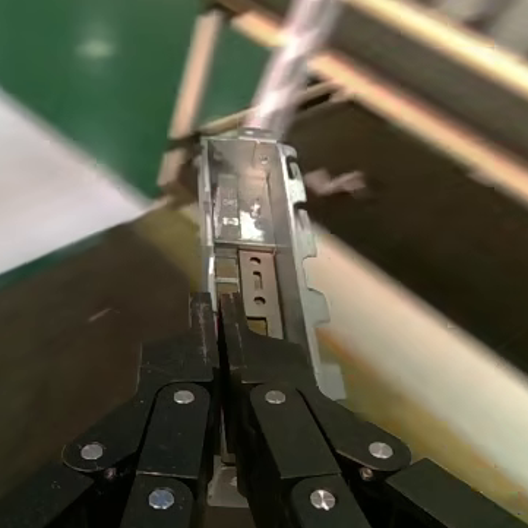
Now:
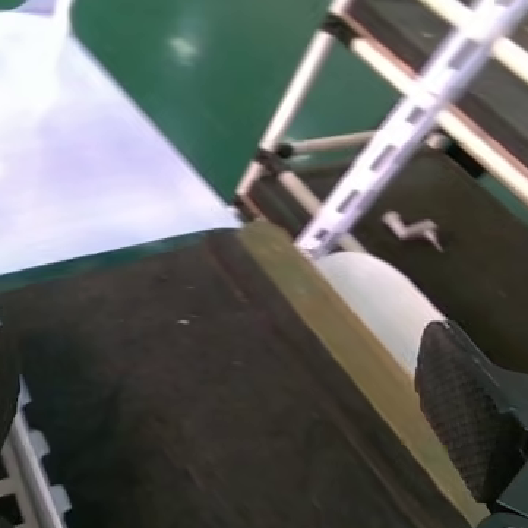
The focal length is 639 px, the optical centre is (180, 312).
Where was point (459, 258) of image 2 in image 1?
[387, 201]
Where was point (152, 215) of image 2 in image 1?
[69, 223]
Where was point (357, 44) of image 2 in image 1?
[236, 21]
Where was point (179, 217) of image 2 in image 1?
[95, 219]
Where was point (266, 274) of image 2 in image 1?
[168, 256]
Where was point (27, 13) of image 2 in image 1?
out of view
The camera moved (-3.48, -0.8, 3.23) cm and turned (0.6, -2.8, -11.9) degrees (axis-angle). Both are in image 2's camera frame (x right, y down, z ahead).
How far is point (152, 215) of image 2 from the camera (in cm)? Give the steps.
Match in image 1: (69, 223)
Lens distortion: small
With the camera's turn undone = (69, 223) rotated by (-0.6, 2.8, 11.9) degrees = (121, 213)
Shift in x = 121 − 152 = -31 px
Pixels from centre = 121 − 180 = -59 px
Depth = (focal length × move right − pixels from centre × move ahead) ÷ shift = (639 × (-3.48) − (-59) × 3.23) ÷ (-31) = (-2223.72 − (-190.57)) ÷ (-31) = -2033.15 ÷ (-31) = 65.6 cm
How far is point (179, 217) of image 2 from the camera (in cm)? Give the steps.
Match in image 1: (95, 219)
Lens distortion: small
With the camera's turn undone = (95, 219) rotated by (-0.6, 2.8, 11.9) degrees = (147, 214)
Shift in x = 147 − 179 = -32 px
Pixels from centre = 147 − 180 = -33 px
Depth = (focal length × move right − pixels from centre × move ahead) ÷ shift = (639 × (-3.48) − (-33) × 3.23) ÷ (-32) = (-2223.72 − (-106.59)) ÷ (-32) = -2117.13 ÷ (-32) = 66.2 cm
